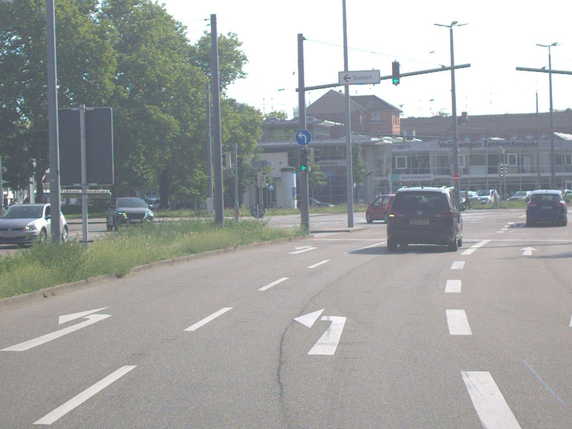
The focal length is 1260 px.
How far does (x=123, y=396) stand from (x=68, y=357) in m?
2.34

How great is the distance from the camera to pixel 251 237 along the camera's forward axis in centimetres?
3410

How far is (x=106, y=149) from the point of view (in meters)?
26.2

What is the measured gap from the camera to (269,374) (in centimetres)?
1088

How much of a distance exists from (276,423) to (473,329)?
6407 millimetres

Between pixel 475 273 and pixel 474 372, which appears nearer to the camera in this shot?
pixel 474 372

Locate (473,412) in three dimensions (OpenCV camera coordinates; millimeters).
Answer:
(1320, 1387, 8898)

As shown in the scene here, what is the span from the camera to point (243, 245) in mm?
32674

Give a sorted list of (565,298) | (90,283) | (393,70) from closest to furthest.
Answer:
(565,298)
(90,283)
(393,70)

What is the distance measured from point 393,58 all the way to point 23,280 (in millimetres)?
28933

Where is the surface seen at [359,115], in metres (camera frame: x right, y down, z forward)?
(3.07, -4.11, 52.74)

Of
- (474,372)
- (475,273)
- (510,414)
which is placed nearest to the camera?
(510,414)

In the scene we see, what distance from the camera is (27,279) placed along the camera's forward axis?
18.1 metres

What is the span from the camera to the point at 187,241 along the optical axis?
30.0m

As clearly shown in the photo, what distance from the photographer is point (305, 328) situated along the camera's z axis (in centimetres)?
1463

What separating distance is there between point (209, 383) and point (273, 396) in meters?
0.89

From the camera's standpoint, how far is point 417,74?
45075 mm

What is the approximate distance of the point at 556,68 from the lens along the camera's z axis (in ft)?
147

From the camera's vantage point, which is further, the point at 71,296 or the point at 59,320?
the point at 71,296

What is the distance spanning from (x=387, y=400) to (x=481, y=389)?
1.04 m

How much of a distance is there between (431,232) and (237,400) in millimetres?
23677

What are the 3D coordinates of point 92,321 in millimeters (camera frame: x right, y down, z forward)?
(-2351, 1290, 15311)

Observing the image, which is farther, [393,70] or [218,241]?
[393,70]
